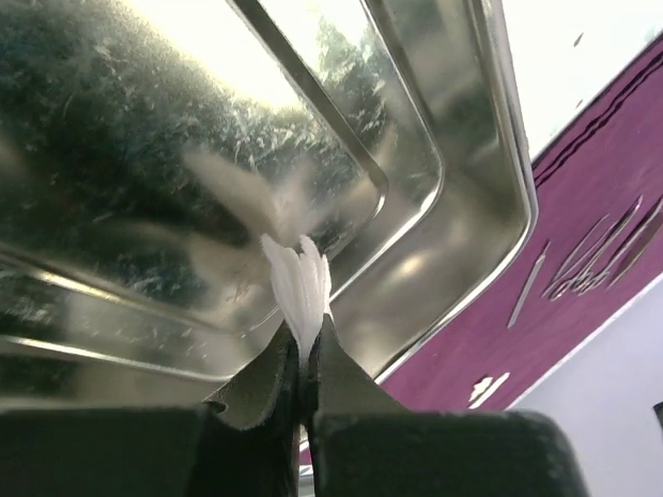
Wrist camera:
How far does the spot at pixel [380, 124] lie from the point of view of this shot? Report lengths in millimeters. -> I'd say 146 millimeters.
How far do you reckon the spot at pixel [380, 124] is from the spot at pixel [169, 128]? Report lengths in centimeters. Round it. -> ~7 centimeters
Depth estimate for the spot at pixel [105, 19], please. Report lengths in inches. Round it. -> 3 inches from the camera.
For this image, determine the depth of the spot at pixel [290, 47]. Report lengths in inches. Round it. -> 4 inches, roughly.
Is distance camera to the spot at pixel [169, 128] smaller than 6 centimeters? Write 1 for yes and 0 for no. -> 0
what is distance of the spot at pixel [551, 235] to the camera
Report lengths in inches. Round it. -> Its depth is about 12 inches.
